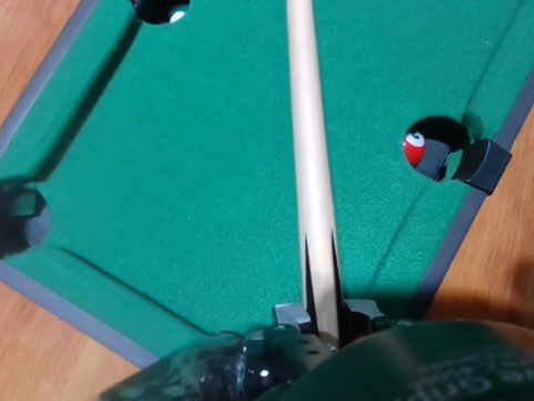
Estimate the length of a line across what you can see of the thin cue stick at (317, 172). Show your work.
True size: about 1.2 cm
Opposite edges: (296, 174), (329, 172)
Size in the image = sqrt((329 - 296)^2 + (174 - 172)^2) = 33 px
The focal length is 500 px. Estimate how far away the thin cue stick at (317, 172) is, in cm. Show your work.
Depth = focal length * true size / size in the image = 500 * 1.2 / 33 = 18.2 cm
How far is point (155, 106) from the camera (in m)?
0.28
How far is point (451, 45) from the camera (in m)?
0.28
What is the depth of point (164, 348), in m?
0.24
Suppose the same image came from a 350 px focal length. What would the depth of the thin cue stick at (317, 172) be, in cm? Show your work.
Depth = focal length * true size / size in the image = 350 * 1.2 / 33 = 12.7 cm
